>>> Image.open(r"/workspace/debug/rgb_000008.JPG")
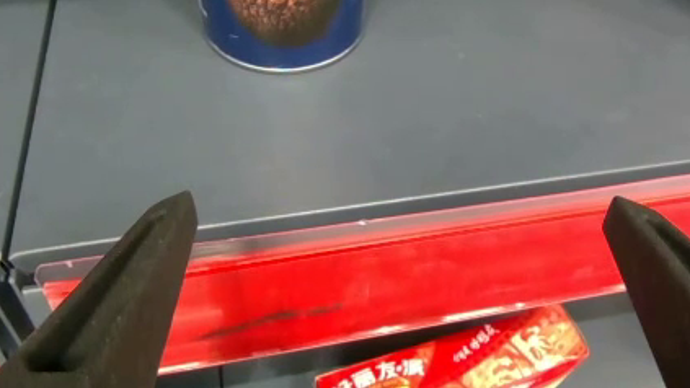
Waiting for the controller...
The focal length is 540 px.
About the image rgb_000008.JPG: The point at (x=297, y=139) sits 192 millimetres from the camera.
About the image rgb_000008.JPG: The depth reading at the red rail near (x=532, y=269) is 186 millimetres.
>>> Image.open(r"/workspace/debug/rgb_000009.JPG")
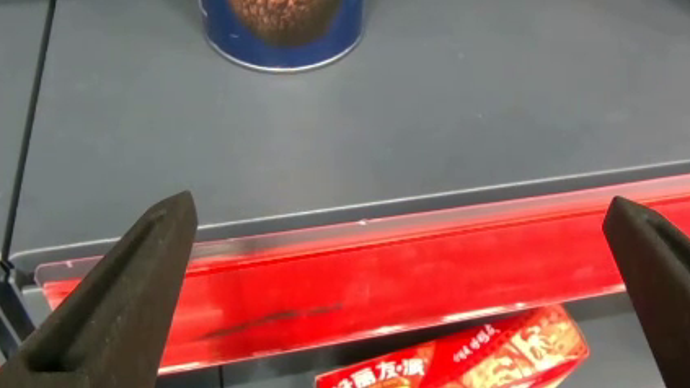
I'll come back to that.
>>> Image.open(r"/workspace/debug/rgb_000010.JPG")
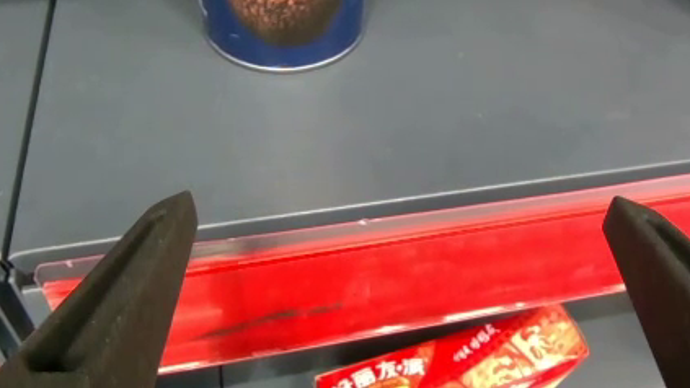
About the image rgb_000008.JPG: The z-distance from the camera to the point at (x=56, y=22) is 229 millimetres.
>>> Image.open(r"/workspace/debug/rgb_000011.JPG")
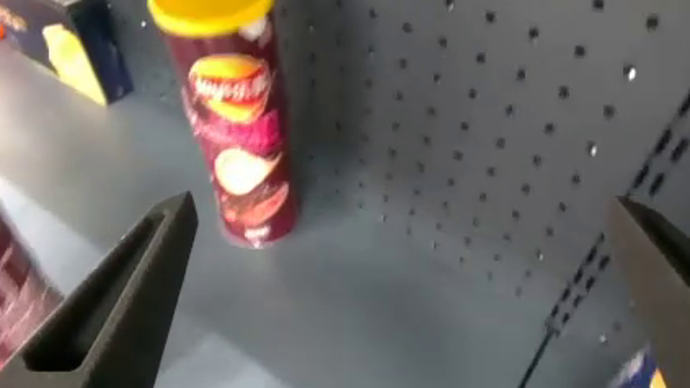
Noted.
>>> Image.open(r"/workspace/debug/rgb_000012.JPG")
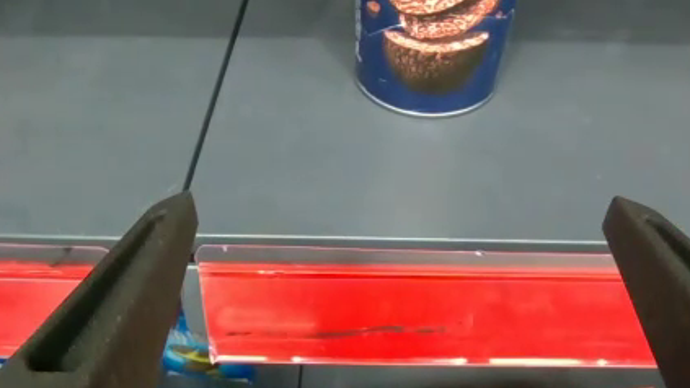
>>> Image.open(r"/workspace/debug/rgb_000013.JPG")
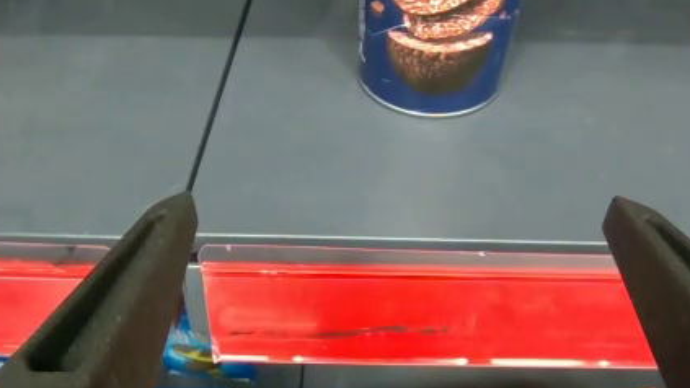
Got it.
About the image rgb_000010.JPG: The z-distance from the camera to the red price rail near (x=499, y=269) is 184 millimetres.
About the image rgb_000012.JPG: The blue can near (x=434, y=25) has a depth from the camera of 204 millimetres.
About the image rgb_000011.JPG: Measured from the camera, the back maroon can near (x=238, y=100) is 355 millimetres away.
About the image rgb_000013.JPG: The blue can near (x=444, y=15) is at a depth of 202 millimetres.
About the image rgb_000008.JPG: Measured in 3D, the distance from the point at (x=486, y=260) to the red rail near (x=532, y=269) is 19 millimetres.
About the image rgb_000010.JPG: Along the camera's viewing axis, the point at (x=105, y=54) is 217 millimetres out.
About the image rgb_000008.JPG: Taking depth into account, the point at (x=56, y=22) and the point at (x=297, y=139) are 121 millimetres apart.
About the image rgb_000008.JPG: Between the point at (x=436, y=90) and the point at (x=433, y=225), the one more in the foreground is the point at (x=433, y=225).
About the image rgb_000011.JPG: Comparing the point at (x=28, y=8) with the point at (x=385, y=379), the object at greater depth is the point at (x=28, y=8).
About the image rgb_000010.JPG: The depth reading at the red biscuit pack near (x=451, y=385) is 423 millimetres.
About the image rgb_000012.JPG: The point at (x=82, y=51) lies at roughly 276 millimetres from the camera.
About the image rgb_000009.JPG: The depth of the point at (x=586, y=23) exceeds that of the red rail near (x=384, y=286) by 53 millimetres.
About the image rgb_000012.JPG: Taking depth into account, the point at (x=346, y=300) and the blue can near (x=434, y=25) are 109 millimetres apart.
